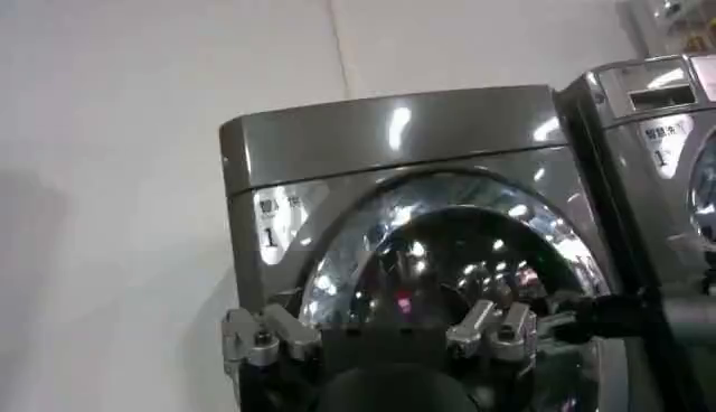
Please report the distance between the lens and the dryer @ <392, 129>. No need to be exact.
66 centimetres
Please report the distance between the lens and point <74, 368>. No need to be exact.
106 centimetres
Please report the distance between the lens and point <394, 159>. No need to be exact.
64 centimetres
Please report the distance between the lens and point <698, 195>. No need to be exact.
68 centimetres
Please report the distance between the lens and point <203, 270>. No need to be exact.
119 centimetres
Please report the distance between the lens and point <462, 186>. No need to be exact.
63 centimetres
